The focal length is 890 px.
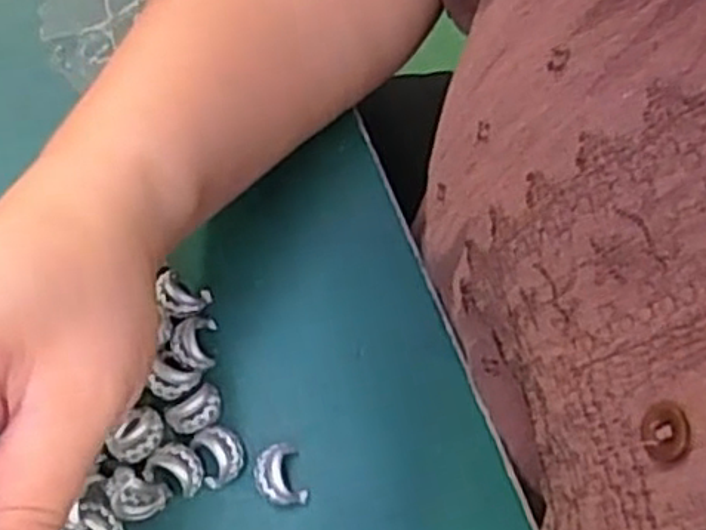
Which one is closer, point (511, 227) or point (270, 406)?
point (511, 227)

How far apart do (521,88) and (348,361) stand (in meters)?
0.117

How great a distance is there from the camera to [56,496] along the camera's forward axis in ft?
0.653

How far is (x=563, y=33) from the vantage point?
0.710ft

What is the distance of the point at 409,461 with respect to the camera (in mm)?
291

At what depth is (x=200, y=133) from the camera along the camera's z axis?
249 millimetres

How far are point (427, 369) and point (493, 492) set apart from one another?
0.145ft

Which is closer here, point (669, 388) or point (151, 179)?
point (669, 388)

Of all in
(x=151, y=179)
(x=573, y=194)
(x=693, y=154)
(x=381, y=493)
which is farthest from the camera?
(x=381, y=493)

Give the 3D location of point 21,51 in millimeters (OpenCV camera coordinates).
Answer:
(-130, -84, 347)

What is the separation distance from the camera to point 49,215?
21.6cm

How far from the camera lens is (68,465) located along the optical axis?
200 millimetres

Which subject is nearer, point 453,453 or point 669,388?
point 669,388

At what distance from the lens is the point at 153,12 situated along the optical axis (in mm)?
278

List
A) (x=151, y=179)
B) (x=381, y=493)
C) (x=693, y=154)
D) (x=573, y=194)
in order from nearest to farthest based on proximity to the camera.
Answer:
1. (x=693, y=154)
2. (x=573, y=194)
3. (x=151, y=179)
4. (x=381, y=493)

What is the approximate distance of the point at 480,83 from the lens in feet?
0.814

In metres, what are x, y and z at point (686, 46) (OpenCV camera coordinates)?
(0.074, -0.048, 0.194)

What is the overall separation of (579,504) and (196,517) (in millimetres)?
121

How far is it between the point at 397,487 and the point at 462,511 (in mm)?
21

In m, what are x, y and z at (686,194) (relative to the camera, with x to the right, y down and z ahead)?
(0.073, -0.015, 0.195)

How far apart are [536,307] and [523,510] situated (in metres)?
0.087

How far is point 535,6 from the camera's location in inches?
8.97

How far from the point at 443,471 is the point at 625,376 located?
96mm
